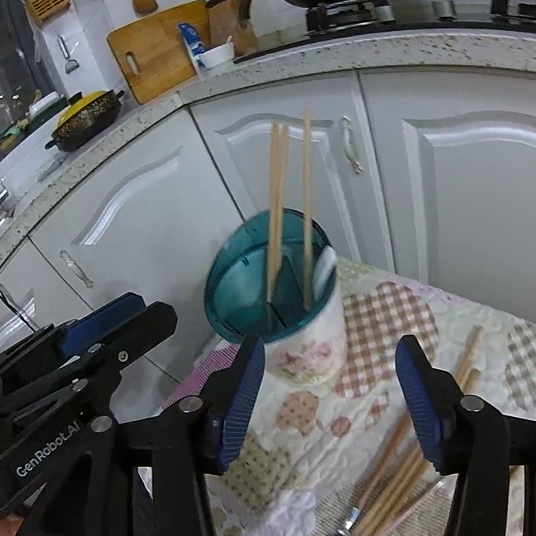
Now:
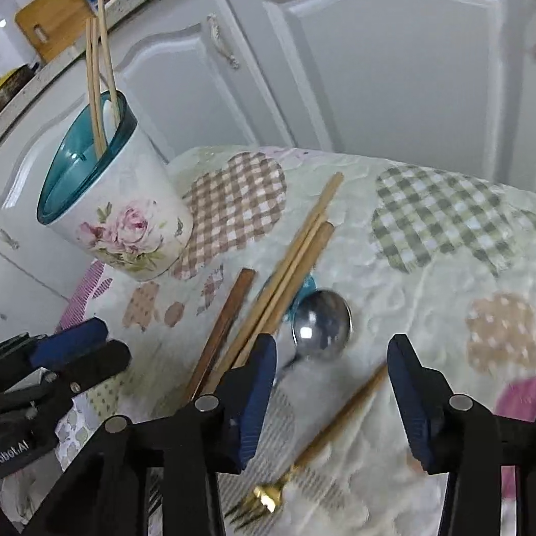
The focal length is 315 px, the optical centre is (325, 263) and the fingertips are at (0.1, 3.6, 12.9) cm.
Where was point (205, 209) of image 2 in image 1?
[358, 332]
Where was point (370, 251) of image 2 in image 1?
[504, 394]
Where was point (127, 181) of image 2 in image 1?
[330, 323]
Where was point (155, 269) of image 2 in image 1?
[315, 382]
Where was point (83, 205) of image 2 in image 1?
[295, 340]
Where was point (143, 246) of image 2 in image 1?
[320, 368]
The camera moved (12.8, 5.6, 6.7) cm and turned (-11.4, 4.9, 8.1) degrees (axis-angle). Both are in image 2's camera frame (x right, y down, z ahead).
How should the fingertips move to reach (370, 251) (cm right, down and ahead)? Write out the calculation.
In image 1: (504, 394)
Lens distortion: too large to triangulate
Estimated depth ≈ 20.6 cm
Right of the camera = (x - centre x) × depth / focal length = (370 - 325) × 20.6 / 315 = 2.9 cm
Down from the camera = (y - centre y) × depth / focal length = (251 - 263) × 20.6 / 315 = -0.8 cm
From the fingertips = (right, down, depth) - fingertips = (2.9, -0.8, 20.6) - (0.1, 3.6, 12.9) = (2.8, -4.4, 7.7) cm
Would the fingertips close on that exact spot? no
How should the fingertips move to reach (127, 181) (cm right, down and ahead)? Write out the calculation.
In image 1: (330, 323)
Lens distortion: too large to triangulate
Estimated depth ≈ 18.7 cm
Right of the camera ≈ -14.2 cm
Down from the camera ≈ -5.8 cm
From the fingertips = (right, down, depth) - fingertips = (-14.2, -5.8, 18.7) - (0.1, 3.6, 12.9) = (-14.3, -9.4, 5.8) cm
Would the fingertips close on that exact spot? no
